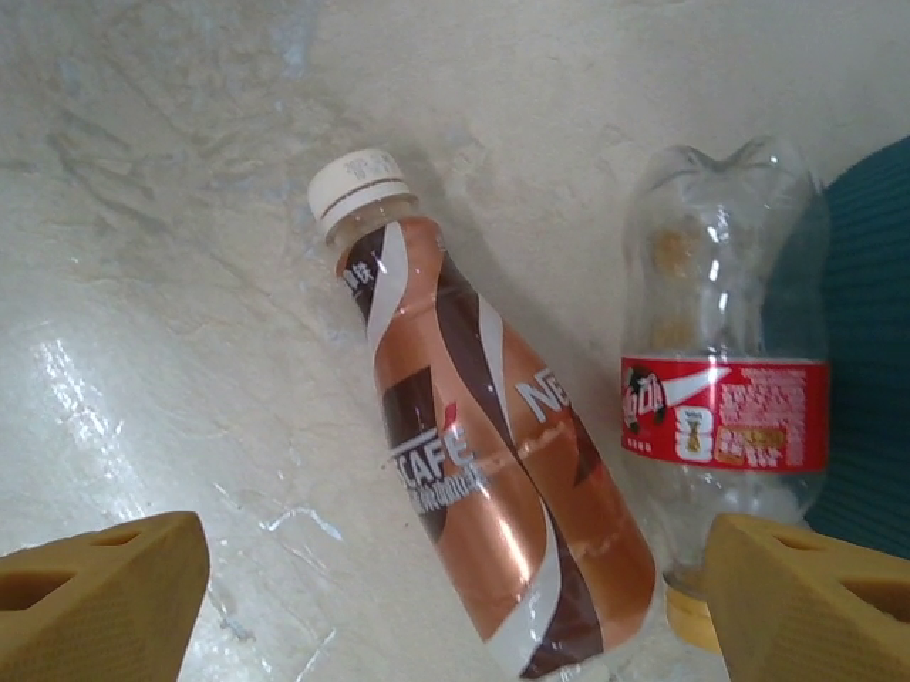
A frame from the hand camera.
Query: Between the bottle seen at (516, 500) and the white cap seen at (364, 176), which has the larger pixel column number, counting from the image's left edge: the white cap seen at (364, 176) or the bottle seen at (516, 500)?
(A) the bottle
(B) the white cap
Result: (A)
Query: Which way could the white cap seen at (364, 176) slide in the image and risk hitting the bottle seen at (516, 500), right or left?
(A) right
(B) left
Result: (A)
